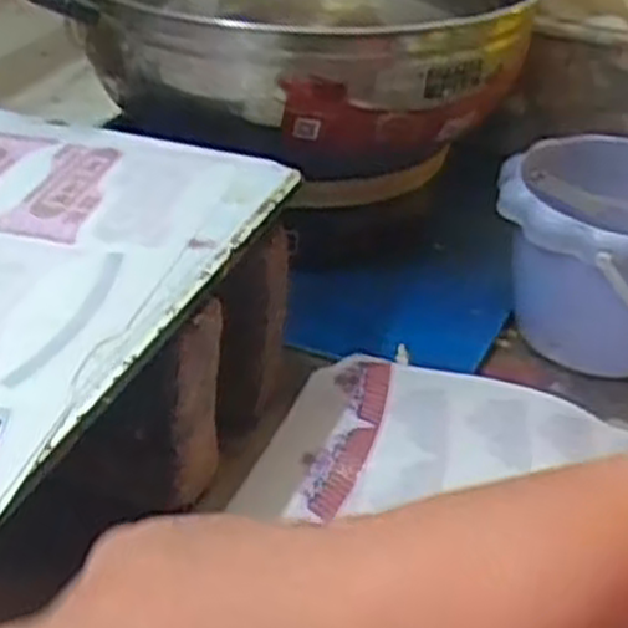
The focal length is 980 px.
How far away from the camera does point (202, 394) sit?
485 millimetres

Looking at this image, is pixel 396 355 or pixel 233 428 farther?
pixel 396 355

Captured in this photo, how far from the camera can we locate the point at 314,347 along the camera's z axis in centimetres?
64.9

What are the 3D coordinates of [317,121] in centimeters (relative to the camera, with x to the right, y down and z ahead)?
(0.2, -11.6, 59.7)

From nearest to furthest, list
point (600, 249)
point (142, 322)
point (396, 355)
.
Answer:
point (142, 322), point (600, 249), point (396, 355)

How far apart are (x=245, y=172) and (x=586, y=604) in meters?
0.368

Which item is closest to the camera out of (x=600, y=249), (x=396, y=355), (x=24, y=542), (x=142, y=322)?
(x=142, y=322)

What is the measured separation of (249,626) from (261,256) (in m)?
0.327

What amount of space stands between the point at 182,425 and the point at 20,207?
0.147 m

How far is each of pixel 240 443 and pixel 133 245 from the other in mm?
152

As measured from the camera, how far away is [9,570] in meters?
0.464

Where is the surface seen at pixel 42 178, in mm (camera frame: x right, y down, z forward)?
(-148, -74, 535)

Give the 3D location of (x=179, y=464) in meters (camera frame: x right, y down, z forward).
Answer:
(-0.067, 0.076, 0.486)

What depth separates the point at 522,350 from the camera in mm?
670

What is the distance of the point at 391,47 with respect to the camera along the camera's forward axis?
0.576 metres

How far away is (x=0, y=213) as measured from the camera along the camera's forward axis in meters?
0.501

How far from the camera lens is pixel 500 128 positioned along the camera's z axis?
37.38 inches

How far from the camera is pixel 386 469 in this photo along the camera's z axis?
55.6 cm

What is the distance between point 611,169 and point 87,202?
1.236ft

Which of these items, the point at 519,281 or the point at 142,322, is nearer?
the point at 142,322

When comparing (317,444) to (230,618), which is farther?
(317,444)

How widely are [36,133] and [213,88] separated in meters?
0.110

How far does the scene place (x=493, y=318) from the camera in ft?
2.287
